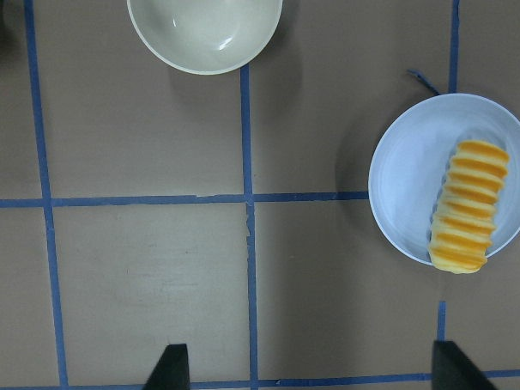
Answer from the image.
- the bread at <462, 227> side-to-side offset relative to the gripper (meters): right by 0.189
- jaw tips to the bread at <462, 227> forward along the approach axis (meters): 0.281
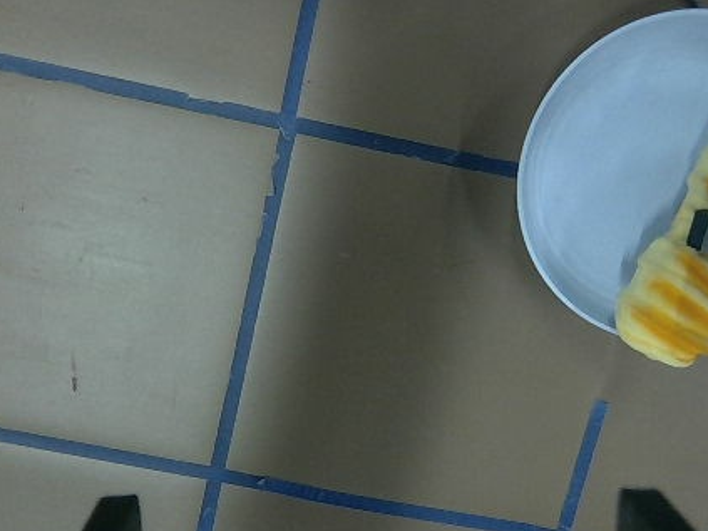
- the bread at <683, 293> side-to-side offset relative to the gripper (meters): right by 0.195
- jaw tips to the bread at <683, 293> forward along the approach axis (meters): 0.282
